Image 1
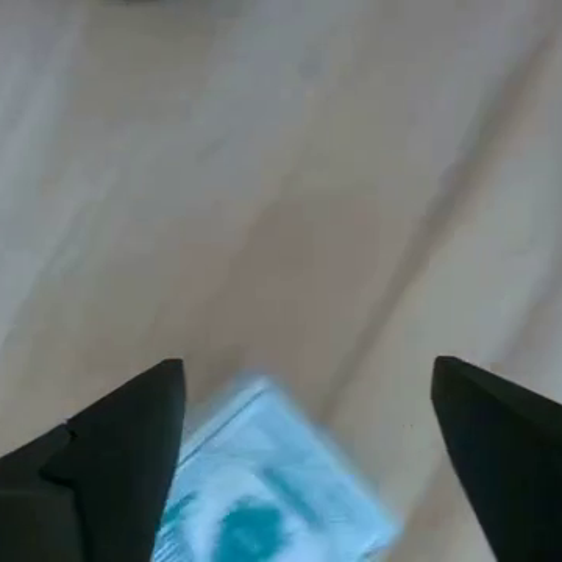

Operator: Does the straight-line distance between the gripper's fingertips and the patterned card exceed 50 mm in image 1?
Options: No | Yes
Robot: Yes
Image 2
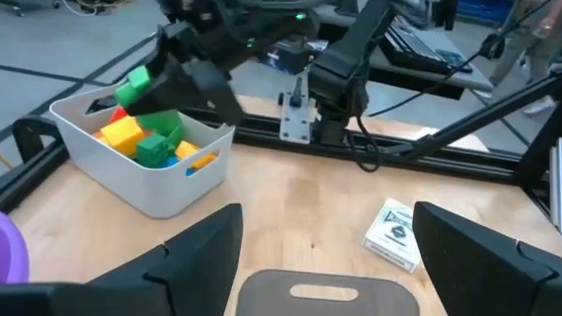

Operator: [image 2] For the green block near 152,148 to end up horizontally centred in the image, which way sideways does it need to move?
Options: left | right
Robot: right
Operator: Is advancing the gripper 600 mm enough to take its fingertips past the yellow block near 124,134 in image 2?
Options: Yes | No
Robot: Yes
